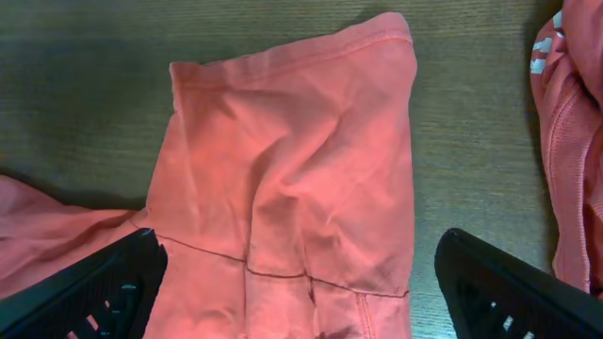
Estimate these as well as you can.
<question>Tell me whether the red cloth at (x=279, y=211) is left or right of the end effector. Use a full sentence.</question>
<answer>The red cloth at (x=279, y=211) is positioned to the gripper's left.</answer>
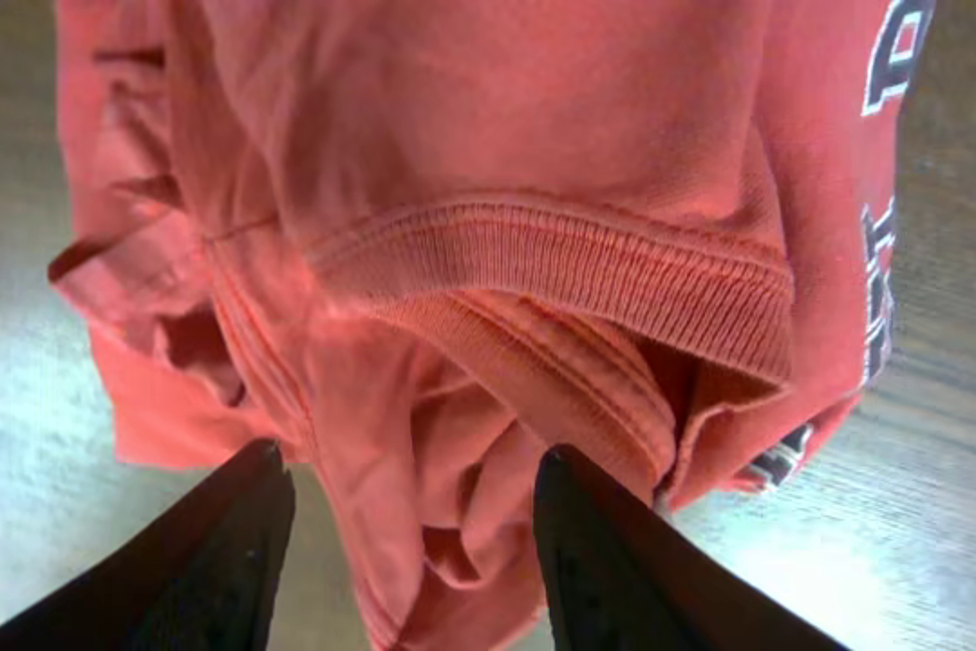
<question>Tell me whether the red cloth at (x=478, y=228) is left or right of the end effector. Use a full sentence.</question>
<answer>The red cloth at (x=478, y=228) is positioned to the gripper's right.</answer>
